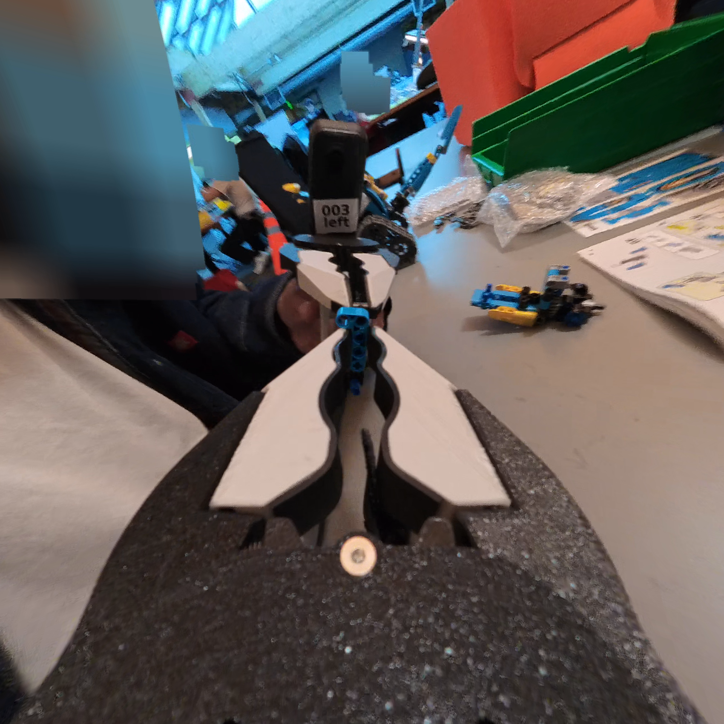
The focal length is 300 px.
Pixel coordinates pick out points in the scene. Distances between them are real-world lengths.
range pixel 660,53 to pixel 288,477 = 80.3 centimeters.
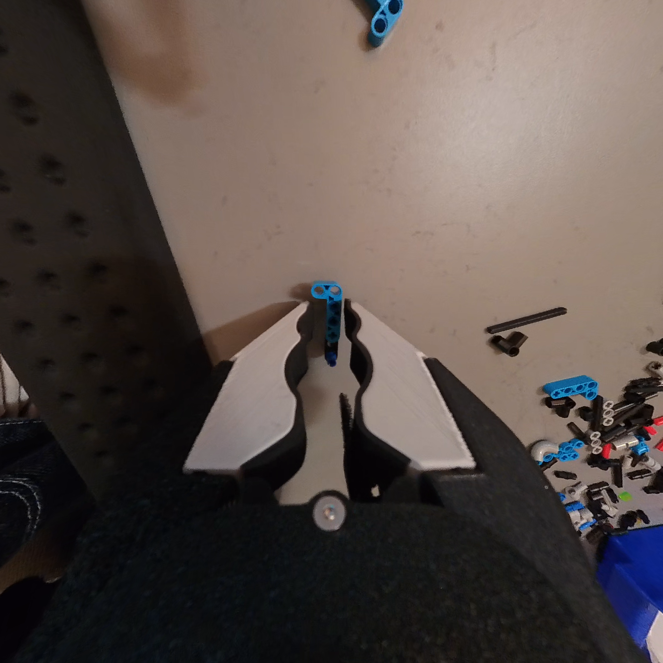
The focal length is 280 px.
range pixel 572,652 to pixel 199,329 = 17.8 centimeters.
